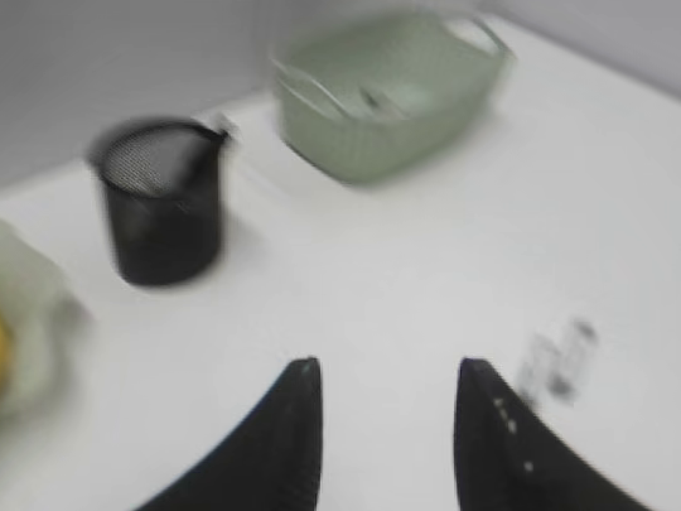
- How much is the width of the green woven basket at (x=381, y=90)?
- Approximately 23.6cm.
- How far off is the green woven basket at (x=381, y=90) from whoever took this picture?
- Maybe 65.8cm.
